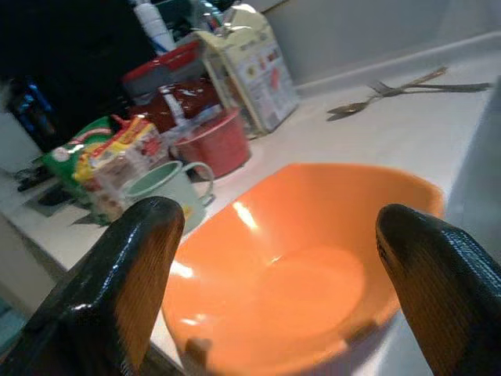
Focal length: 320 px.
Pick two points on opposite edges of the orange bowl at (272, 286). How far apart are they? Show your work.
Physical span ≈ 18.3 cm
Edge pixels: (178, 352), (425, 180)
Apparent span = √((425 − 178)² + (352 − 180)²) = 301 px
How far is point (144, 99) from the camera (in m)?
0.578
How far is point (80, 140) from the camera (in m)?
0.535
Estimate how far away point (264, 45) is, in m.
0.578
